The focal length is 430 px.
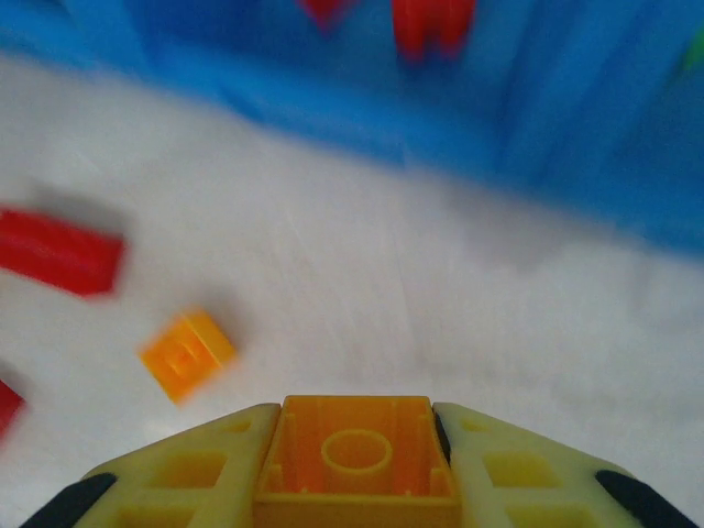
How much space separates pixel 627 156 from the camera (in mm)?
185

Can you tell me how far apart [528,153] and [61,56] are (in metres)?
0.182

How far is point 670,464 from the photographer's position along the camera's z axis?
0.617 ft

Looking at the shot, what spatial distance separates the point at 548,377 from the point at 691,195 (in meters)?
0.097

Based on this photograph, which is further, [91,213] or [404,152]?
[91,213]

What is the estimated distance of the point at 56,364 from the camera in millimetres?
234

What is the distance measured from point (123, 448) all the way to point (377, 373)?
0.143 metres

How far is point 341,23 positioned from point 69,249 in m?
0.170

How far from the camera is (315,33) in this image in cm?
20.4

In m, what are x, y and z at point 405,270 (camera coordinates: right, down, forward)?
(0.027, 0.002, 0.204)

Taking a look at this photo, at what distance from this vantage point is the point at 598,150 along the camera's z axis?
11.6 cm

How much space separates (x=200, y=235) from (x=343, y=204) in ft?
0.246

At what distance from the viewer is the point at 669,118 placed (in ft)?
0.597

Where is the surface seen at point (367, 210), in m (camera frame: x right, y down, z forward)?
(0.010, -0.026, 0.206)

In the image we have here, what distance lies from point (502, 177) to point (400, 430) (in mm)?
90

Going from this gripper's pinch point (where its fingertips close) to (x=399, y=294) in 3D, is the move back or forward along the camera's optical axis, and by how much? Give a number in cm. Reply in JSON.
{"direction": "forward", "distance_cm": 11.2}

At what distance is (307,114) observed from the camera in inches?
6.04

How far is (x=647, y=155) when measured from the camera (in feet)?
0.602

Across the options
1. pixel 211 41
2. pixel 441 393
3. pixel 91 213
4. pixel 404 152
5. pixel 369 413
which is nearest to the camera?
pixel 369 413

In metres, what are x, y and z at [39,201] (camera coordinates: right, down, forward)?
(-0.168, -0.035, 0.233)

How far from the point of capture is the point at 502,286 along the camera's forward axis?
0.647 feet

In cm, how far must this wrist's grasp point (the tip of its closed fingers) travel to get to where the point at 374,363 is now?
11.5

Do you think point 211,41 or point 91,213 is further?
point 91,213

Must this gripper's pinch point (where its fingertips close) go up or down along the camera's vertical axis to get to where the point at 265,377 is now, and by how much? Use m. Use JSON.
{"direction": "down", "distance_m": 0.021}

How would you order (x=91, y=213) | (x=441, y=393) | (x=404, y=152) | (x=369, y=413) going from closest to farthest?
(x=369, y=413)
(x=404, y=152)
(x=441, y=393)
(x=91, y=213)

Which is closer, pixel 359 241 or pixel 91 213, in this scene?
pixel 359 241

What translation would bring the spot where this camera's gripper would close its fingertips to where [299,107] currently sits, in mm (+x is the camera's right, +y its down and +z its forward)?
(-18, -91, 60)
